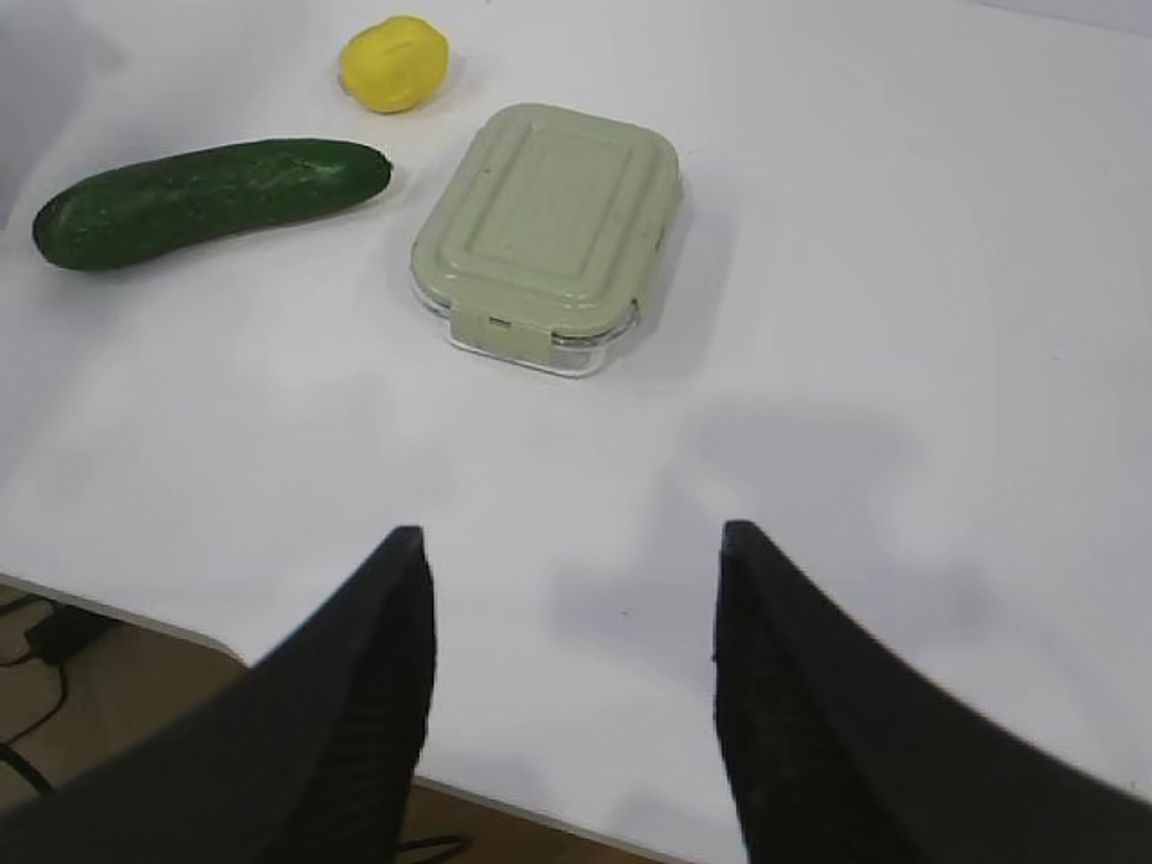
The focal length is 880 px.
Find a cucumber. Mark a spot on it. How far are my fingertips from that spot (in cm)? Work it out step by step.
Where the fingertips would meet: pixel (572, 586), depth: about 12.1 cm
Cucumber: pixel (207, 198), depth: about 42.9 cm
Ahead = object depth - fingertip depth = 42.9 - 12.1 = 30.8 cm
Right of the fingertips: about -17.9 cm
Down from the fingertips: about -12.3 cm
Distance = sqrt(ahead^2 + right^2 + down^2) = sqrt(30.8^2 + (-17.9)^2 + (-12.3)^2) = 37.7 cm
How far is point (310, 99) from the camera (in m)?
0.532
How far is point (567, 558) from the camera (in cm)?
36.7
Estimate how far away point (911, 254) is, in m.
0.473
